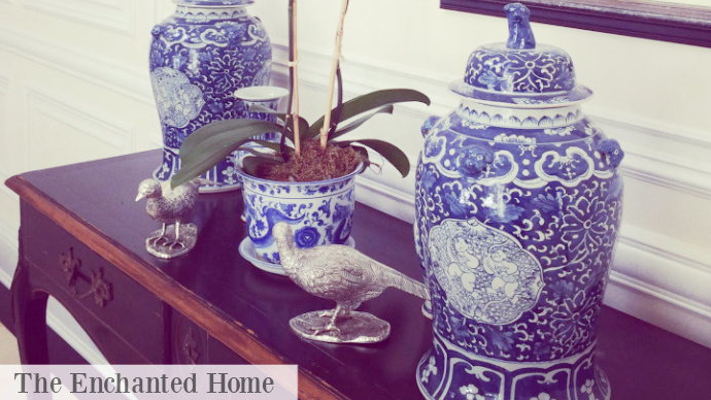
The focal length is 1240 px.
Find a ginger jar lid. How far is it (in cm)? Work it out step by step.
Position in the image: (520, 69)
Edges: (468, 62), (590, 90)
Span in the image = sqrt((590 - 468)^2 + (90 - 62)^2) = 125 px
Real span ≈ 15.8 cm
Distance = focal length * real span / span in the image = 1240 * 15.8 / 125 = 156.7 cm
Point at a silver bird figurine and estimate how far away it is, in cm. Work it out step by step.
Position in the image: (341, 289)
Edges: (273, 235), (388, 326)
Span in the image = sqrt((388 - 273)^2 + (326 - 235)^2) = 147 px
Real span ≈ 20.0 cm
Distance = focal length * real span / span in the image = 1240 * 20.0 / 147 = 168.7 cm
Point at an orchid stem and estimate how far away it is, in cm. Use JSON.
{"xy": [291, 19], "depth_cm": 189.0}
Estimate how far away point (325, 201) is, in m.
1.832
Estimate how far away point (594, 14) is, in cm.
184.6
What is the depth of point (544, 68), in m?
1.552
